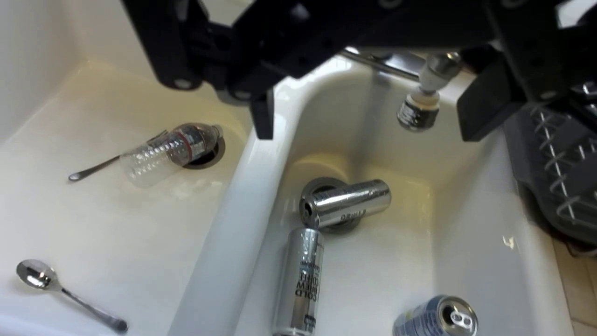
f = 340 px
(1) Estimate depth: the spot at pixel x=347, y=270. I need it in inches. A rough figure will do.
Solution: Close to 14 inches.
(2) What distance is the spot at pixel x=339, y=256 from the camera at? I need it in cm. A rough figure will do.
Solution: The camera is 36 centimeters from the spot at pixel x=339, y=256.
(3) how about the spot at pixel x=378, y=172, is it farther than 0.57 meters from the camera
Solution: No
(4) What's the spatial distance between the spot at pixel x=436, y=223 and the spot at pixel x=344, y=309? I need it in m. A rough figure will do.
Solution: Close to 0.15 meters.
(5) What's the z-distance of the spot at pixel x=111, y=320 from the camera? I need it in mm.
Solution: It's 311 millimeters away.
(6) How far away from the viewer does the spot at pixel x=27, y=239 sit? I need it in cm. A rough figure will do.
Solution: It's roughly 33 centimeters from the lens.
